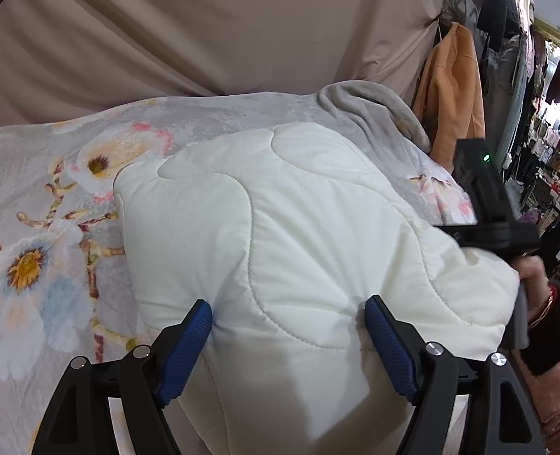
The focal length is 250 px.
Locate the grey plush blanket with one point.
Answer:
(48,199)

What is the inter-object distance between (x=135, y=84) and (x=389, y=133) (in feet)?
1.912

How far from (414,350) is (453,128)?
2.406 ft

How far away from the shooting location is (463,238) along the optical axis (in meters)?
0.148

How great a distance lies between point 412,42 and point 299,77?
15.38 inches

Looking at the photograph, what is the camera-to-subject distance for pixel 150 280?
126 millimetres

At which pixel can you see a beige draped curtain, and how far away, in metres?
(208, 35), 0.365 metres

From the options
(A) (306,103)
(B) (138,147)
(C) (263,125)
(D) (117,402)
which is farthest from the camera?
(A) (306,103)

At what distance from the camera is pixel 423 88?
587 millimetres

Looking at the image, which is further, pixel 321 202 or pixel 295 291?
pixel 321 202

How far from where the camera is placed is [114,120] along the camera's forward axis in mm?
354

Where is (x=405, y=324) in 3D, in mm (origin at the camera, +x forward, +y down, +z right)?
(83, 38, 49)

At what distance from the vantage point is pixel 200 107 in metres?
0.430

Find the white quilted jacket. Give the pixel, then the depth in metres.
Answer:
[288,231], 0.125 metres

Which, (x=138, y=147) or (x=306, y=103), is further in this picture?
(x=306, y=103)

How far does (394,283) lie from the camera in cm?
11.5

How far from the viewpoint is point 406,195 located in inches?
16.40

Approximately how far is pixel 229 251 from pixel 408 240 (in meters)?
0.098

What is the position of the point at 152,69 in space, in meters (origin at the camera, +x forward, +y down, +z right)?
(0.371, -0.316, -0.255)

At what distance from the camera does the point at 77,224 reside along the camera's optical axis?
227 mm
